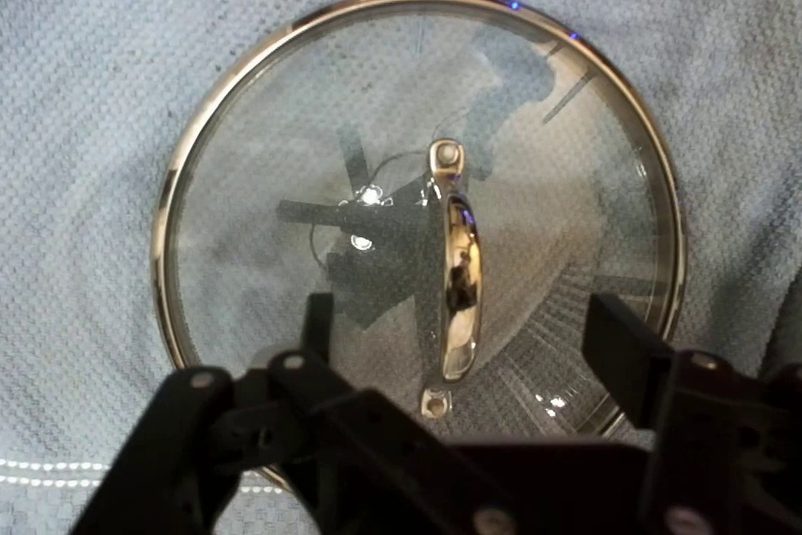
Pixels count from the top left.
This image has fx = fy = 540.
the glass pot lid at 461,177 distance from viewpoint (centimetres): 25.1
